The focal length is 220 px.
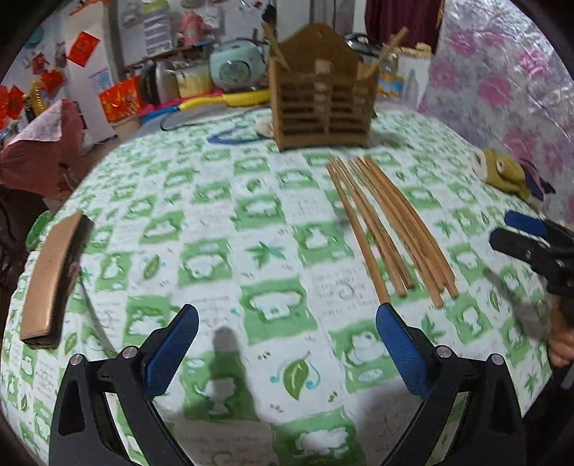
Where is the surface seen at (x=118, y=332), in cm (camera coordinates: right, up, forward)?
(-12.5, -6.5, 11.7)

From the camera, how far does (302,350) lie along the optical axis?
11.9cm

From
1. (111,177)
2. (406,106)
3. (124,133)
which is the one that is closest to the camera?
(111,177)

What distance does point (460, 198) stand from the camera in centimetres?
22.3

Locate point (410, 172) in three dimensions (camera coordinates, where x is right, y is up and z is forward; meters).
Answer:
(0.168, 0.099, 0.259)

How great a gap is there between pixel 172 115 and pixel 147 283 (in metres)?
0.56

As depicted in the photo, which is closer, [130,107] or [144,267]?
[144,267]

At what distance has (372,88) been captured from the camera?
0.24 meters

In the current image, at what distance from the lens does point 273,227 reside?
189mm

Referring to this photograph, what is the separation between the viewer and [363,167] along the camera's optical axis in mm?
262

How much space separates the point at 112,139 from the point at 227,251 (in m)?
2.57

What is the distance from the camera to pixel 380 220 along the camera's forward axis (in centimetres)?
19.6

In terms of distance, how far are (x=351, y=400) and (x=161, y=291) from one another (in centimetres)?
14.7

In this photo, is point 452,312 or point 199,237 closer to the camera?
point 452,312

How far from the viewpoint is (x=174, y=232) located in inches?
7.25

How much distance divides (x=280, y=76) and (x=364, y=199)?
0.594ft

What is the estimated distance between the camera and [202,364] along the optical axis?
0.363ft

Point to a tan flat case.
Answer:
(50,276)
